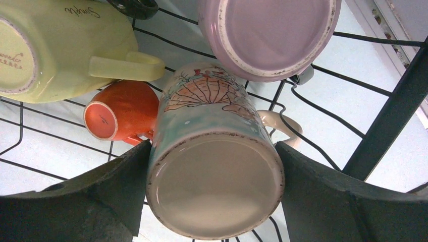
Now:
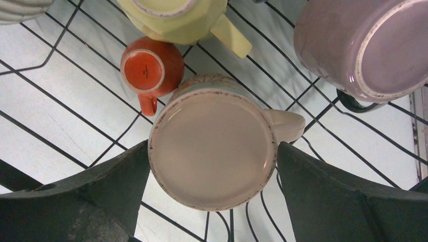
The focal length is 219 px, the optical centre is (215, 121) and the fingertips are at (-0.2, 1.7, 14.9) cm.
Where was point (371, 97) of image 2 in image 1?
[273, 76]
